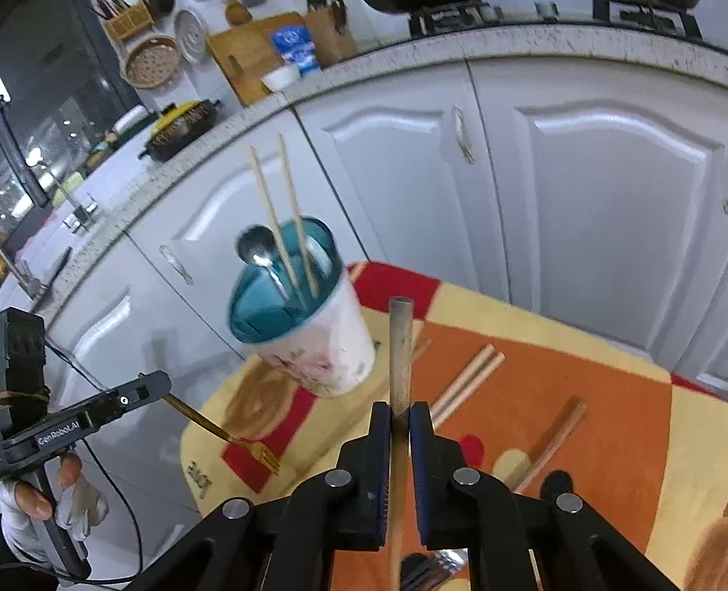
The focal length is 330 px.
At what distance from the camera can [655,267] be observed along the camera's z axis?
400mm

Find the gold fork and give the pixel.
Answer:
[229, 435]

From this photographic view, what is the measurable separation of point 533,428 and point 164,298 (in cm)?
67.9

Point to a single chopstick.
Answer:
[400, 356]

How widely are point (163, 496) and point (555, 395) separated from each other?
931mm

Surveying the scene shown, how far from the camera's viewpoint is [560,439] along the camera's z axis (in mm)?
207

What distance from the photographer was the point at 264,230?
0.310 metres

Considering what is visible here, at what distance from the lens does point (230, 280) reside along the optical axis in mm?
707

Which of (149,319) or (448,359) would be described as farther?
(149,319)

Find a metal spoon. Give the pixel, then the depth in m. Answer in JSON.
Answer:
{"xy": [255, 248], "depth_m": 0.316}

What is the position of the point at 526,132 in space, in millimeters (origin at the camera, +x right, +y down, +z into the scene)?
(243, -262, 423)

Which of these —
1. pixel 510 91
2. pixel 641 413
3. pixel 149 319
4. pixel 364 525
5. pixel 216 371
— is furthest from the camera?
pixel 216 371

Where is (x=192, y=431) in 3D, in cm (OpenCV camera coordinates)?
(-23.5, 17.4, 37.2)

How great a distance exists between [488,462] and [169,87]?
4.474ft

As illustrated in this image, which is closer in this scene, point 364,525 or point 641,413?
point 364,525

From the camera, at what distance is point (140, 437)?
592 millimetres

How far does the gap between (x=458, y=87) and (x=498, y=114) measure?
77 millimetres

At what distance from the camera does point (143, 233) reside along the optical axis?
0.536 meters

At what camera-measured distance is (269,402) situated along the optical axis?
14.10 inches

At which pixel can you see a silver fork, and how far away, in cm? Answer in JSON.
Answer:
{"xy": [432, 565], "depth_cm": 17.8}

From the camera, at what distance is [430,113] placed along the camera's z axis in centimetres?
51.0
